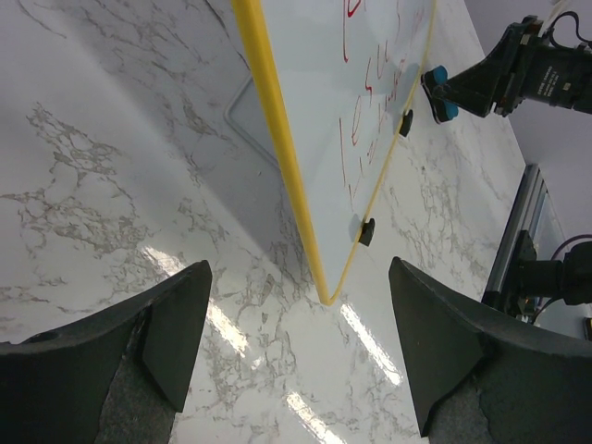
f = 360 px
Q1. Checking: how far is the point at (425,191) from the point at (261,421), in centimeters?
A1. 33.2 centimeters

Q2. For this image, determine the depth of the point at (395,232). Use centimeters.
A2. 41.0 centimeters

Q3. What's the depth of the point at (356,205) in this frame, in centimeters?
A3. 28.3 centimeters

